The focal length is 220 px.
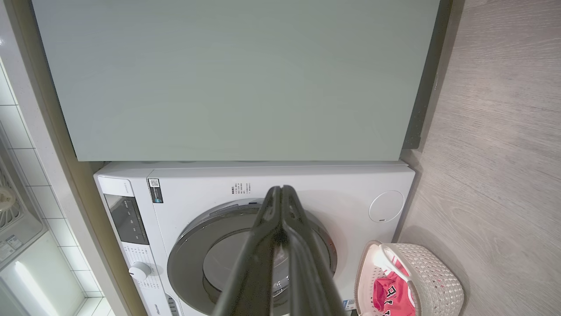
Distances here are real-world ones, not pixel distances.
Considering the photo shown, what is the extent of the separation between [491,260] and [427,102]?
41.9 cm

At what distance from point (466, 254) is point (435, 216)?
12.0cm

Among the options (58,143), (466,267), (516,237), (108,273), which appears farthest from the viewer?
(108,273)

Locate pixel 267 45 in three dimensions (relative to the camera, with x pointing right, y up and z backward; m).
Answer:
(-0.030, 0.274, -0.446)

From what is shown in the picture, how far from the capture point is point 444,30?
502 millimetres

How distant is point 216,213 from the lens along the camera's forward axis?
1.797 ft

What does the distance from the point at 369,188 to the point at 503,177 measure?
28.3 cm

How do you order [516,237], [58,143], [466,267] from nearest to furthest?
[516,237]
[58,143]
[466,267]

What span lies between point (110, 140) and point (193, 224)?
279 mm

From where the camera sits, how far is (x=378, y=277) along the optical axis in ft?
2.320

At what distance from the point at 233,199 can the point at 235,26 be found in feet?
1.291

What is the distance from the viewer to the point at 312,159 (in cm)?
56.4

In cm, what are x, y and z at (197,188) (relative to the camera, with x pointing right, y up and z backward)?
(-21.4, -3.1, -54.2)

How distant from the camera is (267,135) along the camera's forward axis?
52.3 cm

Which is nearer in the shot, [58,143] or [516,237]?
[516,237]

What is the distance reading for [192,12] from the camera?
404mm

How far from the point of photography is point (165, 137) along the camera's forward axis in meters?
0.491

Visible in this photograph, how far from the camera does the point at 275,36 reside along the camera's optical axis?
44.1 centimetres

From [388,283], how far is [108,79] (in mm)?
929

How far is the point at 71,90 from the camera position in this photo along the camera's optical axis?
0.423 meters

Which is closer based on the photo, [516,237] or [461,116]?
[516,237]

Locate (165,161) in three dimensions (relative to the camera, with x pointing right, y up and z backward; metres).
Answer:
(-0.283, 0.035, -0.515)

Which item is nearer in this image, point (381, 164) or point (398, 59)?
point (398, 59)
